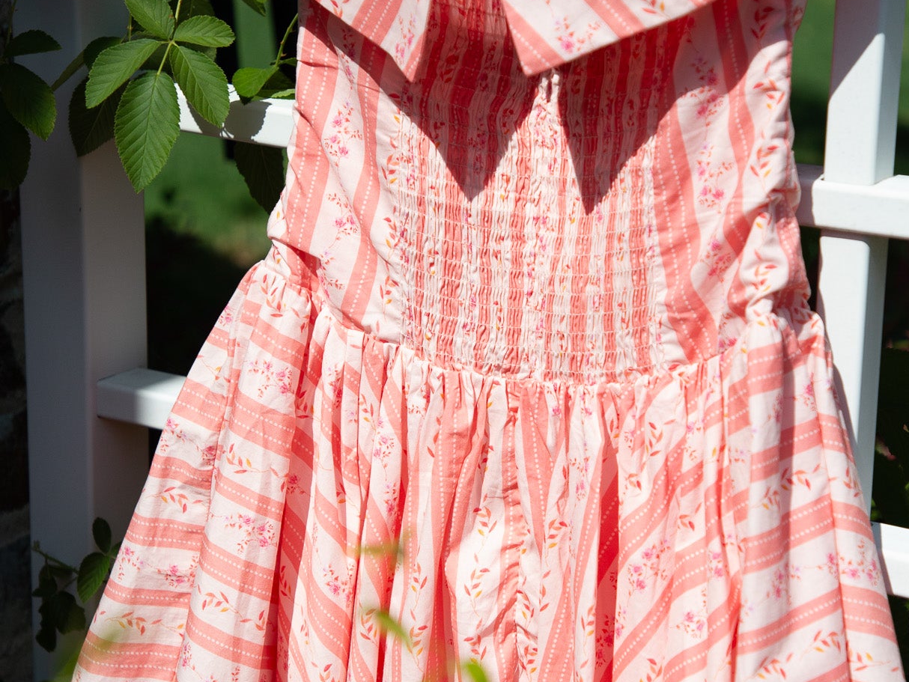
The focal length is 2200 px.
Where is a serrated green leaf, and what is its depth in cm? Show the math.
Location: (146, 126)
Opposite edges: (138, 191), (153, 70)
Size in the image = √((153 − 138)² + (191 − 70)²) = 122 px
Physical size ≈ 7.4 cm
Distance from the camera = focal length × physical size / size in the image = 2200 × 7.4 / 122 = 133.4 cm
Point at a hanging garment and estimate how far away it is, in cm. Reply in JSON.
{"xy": [529, 429], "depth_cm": 123.4}
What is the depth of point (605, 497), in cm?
122.7
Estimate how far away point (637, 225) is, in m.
1.203
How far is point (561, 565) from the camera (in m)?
1.223
